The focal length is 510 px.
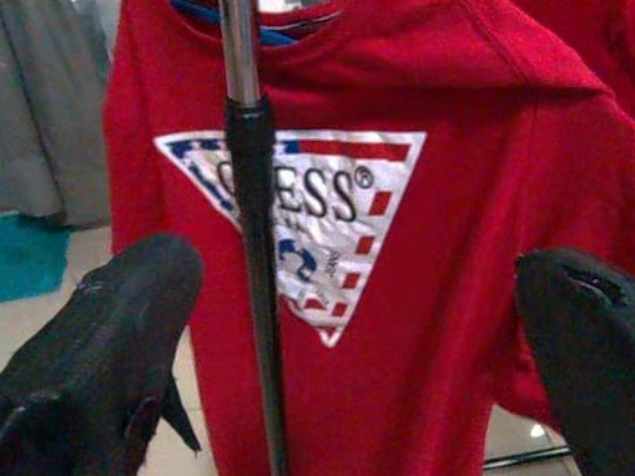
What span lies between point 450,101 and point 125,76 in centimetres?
26.0

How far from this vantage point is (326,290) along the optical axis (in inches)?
16.67

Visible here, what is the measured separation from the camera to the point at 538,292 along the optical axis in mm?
93

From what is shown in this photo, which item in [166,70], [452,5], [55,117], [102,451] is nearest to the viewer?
[102,451]

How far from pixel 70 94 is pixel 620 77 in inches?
41.34

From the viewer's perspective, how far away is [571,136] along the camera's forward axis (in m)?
0.236

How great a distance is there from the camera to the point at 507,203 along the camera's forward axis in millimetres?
272

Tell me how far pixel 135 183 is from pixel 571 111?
14.20 inches

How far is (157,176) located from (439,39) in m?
0.290

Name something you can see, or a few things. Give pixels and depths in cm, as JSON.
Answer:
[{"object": "printed shirt", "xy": [411, 214], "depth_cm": 32.3}]

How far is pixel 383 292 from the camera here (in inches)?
15.06

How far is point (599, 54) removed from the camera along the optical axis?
0.296 meters

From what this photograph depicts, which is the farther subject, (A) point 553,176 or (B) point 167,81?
(B) point 167,81

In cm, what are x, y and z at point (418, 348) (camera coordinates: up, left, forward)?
(-8.4, -7.6, 38.4)

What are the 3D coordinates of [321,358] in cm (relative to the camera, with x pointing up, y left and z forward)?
(-11.3, -0.3, 47.7)

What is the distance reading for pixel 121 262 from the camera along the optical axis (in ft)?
0.266

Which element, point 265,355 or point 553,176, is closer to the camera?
point 553,176

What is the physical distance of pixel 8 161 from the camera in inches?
43.02
